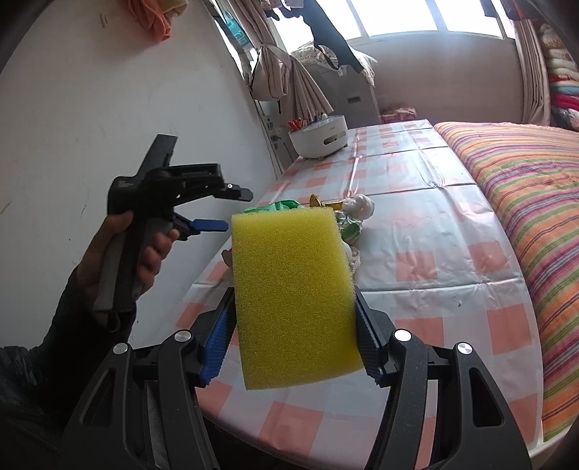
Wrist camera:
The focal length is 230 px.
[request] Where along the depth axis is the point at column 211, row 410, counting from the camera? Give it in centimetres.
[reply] Around 19.0 centimetres
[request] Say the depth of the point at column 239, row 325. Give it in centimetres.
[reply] Around 9.5 centimetres
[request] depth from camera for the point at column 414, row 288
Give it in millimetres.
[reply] Around 237 millimetres
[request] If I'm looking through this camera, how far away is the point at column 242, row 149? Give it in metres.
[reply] Around 0.864 metres
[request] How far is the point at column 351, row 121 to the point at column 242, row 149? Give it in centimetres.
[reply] Around 87.2 centimetres
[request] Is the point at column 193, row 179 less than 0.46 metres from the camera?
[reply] Yes
